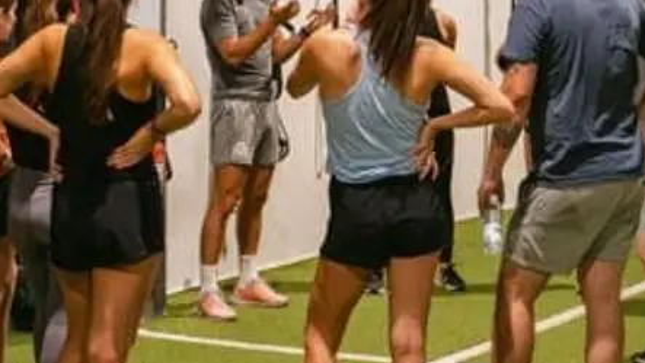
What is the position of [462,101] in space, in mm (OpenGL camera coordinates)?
(757, 433, -9007)

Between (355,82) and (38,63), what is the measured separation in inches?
33.4

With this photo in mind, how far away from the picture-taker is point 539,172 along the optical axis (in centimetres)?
486

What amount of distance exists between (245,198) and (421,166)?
10.7ft

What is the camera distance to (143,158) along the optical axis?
442cm

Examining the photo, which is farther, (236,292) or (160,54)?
(236,292)

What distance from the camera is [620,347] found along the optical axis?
5.03 meters

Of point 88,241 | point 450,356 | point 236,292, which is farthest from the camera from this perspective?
point 236,292

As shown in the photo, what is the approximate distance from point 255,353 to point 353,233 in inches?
93.1

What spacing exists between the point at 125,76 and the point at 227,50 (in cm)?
305

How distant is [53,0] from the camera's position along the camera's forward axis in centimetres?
510

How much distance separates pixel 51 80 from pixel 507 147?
4.41 ft

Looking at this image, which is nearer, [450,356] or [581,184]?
[581,184]

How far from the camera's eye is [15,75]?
445cm

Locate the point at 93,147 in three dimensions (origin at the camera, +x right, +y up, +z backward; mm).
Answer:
(-595, 88, -4370)

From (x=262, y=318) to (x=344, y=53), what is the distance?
3.06 metres

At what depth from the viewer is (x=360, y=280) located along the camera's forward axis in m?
4.54

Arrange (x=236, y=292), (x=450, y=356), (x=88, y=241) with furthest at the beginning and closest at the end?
1. (x=236, y=292)
2. (x=450, y=356)
3. (x=88, y=241)

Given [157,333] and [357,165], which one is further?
[157,333]

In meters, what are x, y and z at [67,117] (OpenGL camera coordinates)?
(-0.67, 0.17, -4.40)

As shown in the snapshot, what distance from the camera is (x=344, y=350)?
679cm

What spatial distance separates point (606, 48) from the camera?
4787 millimetres

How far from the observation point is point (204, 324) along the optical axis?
23.9ft
